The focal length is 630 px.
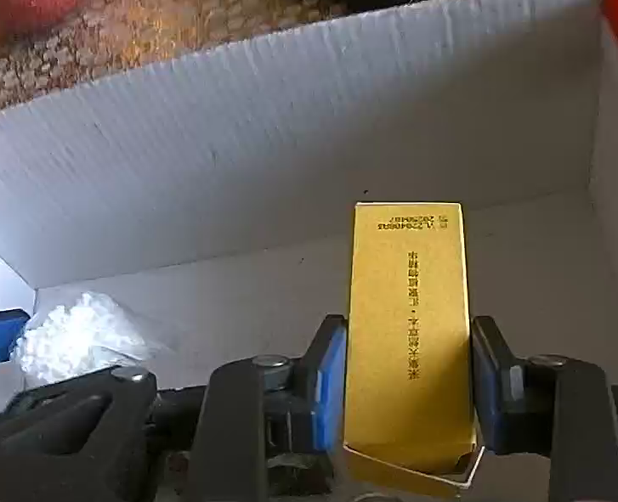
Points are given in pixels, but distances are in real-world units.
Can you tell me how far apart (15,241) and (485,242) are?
21.1 centimetres

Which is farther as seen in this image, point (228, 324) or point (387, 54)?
point (228, 324)

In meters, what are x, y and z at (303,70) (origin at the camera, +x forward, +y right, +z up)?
(0.202, -0.002, 0.059)

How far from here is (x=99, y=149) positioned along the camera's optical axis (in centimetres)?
23.0

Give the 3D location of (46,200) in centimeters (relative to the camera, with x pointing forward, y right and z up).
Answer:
(25.2, -11.1, 1.9)

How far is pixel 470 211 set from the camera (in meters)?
0.263

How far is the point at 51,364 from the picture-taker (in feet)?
0.656

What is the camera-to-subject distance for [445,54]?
7.68 inches

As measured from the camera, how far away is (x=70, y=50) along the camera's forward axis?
1.400 ft

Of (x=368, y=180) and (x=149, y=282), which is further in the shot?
(x=149, y=282)

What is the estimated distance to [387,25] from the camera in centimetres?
18.7

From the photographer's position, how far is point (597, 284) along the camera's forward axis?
0.232m

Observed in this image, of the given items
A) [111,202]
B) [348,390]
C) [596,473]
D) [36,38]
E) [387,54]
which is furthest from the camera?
[36,38]

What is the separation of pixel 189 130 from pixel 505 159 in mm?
120

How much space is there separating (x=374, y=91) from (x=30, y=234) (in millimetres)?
169

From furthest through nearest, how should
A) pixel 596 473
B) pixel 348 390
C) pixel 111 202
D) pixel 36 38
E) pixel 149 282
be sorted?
pixel 36 38
pixel 149 282
pixel 111 202
pixel 348 390
pixel 596 473

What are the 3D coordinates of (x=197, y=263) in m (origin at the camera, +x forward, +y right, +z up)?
(0.291, -0.051, -0.006)

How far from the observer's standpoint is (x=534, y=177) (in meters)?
0.245

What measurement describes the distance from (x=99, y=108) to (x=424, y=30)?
0.115 metres

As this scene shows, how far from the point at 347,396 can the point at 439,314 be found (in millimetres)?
27

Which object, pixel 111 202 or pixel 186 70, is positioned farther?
pixel 111 202

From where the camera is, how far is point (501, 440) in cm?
9.6

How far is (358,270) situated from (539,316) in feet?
0.383
